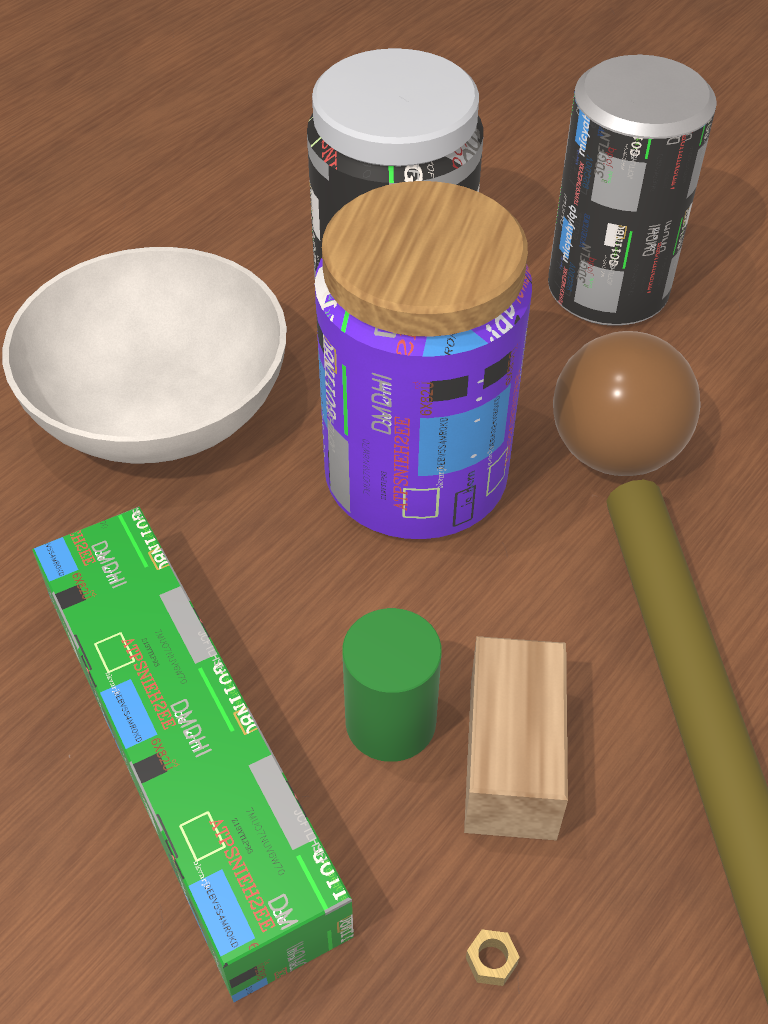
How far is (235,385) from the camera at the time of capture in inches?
23.52

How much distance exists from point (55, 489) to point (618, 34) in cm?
51.4

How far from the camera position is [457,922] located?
0.436 m

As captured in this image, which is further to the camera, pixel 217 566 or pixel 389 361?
pixel 217 566

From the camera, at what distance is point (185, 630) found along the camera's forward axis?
0.469 m

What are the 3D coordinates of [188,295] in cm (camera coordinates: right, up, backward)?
(-10.0, 11.1, -61.4)

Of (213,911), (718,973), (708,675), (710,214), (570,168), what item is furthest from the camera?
(710,214)

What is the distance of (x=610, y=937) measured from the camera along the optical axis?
0.433 metres

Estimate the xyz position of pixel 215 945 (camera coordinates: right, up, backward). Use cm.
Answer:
(-5.5, -14.2, -39.2)

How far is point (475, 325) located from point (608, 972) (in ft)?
0.785

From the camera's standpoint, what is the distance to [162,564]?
19.25 inches

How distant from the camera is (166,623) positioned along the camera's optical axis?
1.545ft

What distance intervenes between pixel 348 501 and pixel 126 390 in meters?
0.140

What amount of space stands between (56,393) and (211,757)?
0.755 ft

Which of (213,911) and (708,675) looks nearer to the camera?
(213,911)

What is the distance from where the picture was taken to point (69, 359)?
0.598 m

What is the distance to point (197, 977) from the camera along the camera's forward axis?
0.424 meters
